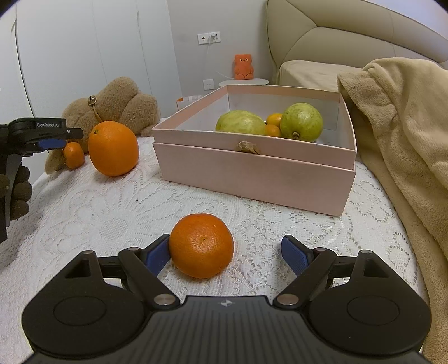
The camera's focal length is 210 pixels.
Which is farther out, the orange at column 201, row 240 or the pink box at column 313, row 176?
the pink box

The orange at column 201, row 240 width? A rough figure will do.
I'd estimate 4 cm.

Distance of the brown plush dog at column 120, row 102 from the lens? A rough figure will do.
Somewhere near 31 cm.

